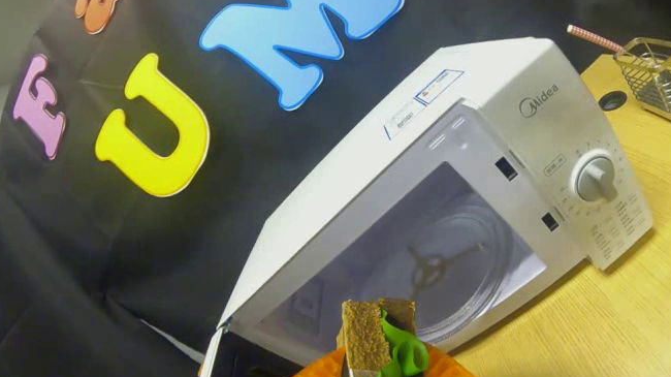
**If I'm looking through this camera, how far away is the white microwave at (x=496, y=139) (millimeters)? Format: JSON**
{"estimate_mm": 201}

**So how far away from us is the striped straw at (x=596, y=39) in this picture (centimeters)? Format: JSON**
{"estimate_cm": 30.9}

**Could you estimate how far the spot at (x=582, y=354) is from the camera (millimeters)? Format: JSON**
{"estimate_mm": 204}

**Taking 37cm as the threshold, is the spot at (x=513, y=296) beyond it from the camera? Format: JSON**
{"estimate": false}

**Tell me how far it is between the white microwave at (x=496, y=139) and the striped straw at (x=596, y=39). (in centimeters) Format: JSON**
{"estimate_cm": 32.7}

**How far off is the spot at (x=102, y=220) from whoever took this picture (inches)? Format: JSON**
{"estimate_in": 30.9}

